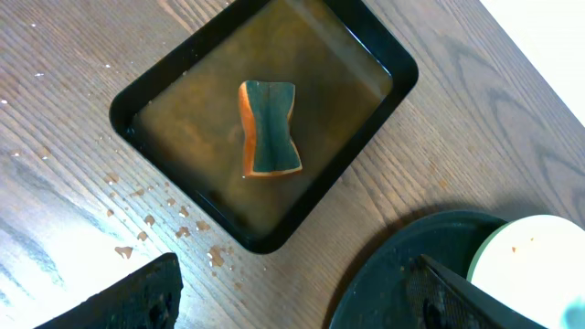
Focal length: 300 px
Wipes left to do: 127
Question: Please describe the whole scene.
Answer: A dark-rimmed tray with a small green and orange item in it sits on a wood-grain surface, with drops of liquid scattered beside it. At the lower right is a round dark object with a white rounded object by it. Dark gripper parts show along the bottom edge.

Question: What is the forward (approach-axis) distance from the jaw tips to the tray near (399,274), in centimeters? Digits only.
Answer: 17.7

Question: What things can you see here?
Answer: A dark-rimmed tray, a dark green and orange item, a round dark object, a white rounded object, drops of liquid, a wood-grain surface and dark gripper parts.

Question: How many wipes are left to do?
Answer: There are 127 wipes left to do.

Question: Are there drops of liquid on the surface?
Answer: Yes, there are drops scattered on the surface.

